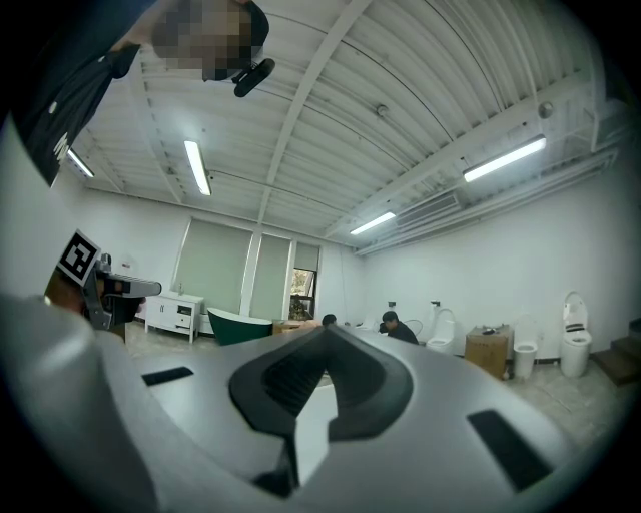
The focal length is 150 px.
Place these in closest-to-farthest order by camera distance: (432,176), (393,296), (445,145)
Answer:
(445,145), (432,176), (393,296)

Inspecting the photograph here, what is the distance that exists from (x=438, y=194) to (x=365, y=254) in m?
3.112

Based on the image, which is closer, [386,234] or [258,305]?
[258,305]

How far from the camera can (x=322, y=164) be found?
197.8cm

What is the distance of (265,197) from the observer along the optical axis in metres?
2.485

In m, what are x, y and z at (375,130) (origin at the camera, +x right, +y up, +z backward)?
(0.577, 1.398, -1.385)

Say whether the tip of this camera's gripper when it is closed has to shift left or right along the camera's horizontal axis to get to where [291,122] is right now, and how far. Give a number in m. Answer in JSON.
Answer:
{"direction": "left", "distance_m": 0.316}

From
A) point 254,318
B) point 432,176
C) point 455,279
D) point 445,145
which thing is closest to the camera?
point 445,145

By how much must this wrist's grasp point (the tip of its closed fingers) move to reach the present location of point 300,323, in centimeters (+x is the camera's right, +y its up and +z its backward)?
(-49.9, -145.3, -295.0)

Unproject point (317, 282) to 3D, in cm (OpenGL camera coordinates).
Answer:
(-17.5, -78.4, -406.6)

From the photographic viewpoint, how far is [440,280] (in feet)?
8.662

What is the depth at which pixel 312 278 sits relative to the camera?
14.278 ft

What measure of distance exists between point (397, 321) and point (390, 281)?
6.127 ft

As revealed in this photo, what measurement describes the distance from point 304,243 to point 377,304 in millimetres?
2689

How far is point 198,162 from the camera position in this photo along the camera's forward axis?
4.663 feet

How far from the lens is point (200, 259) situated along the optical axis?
2.852 m

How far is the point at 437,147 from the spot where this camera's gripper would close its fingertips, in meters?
2.362

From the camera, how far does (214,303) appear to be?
279.8 centimetres

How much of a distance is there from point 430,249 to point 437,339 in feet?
6.072

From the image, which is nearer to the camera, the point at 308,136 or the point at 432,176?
the point at 308,136

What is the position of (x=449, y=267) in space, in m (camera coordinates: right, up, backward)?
(2.503, -0.273, -2.507)

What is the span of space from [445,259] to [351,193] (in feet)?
7.639

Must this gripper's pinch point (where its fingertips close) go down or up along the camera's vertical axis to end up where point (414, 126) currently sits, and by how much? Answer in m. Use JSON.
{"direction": "up", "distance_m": 1.462}

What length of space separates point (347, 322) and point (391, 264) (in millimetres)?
2045

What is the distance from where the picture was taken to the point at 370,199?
256.9cm

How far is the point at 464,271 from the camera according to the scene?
221.9 centimetres

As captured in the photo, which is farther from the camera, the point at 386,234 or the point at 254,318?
the point at 386,234
